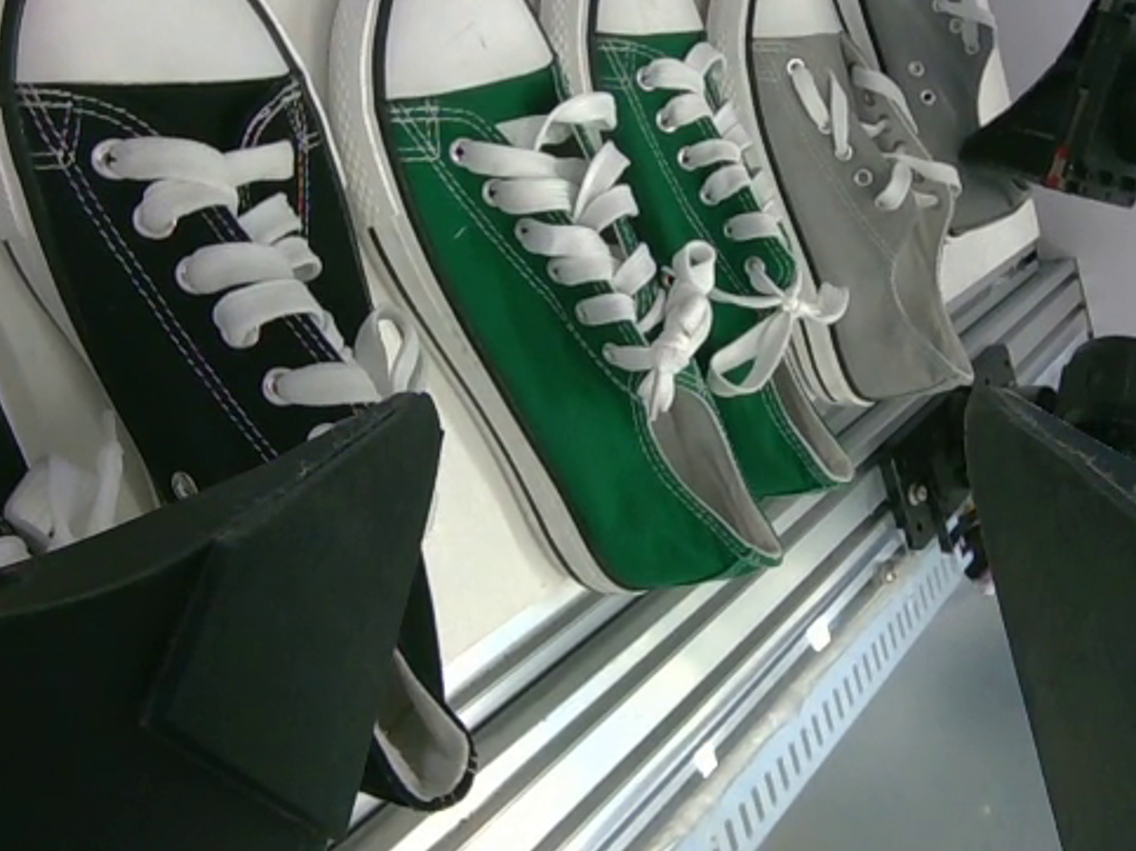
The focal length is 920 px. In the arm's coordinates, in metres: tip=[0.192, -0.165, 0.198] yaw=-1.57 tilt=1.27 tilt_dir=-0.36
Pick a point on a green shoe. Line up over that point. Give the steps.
Green shoe: at (619, 1)
Where the gripper would land: (233, 458)
Error right in the image ≈ 0.112 m
Error up in the image ≈ 0.183 m
Image right, in the arm's axes = (cos(yaw), sin(yaw)) = (cos(-1.57), sin(-1.57)) = (0.001, -1.000)
Image up, in the arm's axes = (-sin(yaw), cos(yaw)) = (1.000, 0.001)
Move = error right · image right + error up · image up = 0.112 · (0.001, -1.000) + 0.183 · (1.000, 0.001) = (0.183, -0.112) m
New position = tip + move = (0.192, -0.165) + (0.183, -0.112) = (0.375, -0.277) m
Length of the move = √(0.183² + (-0.112)²) = 0.215 m
Lined up before moving (within 0.02 m)? 0.215 ≥ 0.02, so no
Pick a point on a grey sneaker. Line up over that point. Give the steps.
Grey sneaker: at (871, 205)
Where the gripper would land: (233, 458)
Error right in the image ≈ 0.273 m
Error up in the image ≈ 0.134 m
Image right, in the arm's axes = (cos(yaw), sin(yaw)) = (cos(-1.57), sin(-1.57)) = (0.001, -1.000)
Image up, in the arm's axes = (-sin(yaw), cos(yaw)) = (1.000, 0.001)
Move = error right · image right + error up · image up = 0.273 · (0.001, -1.000) + 0.134 · (1.000, 0.001) = (0.134, -0.273) m
New position = tip + move = (0.192, -0.165) + (0.134, -0.273) = (0.326, -0.438) m
Length of the move = √(0.134² + (-0.273)²) = 0.304 m
Lined up before moving (within 0.02 m)? 0.304 ≥ 0.02, so no
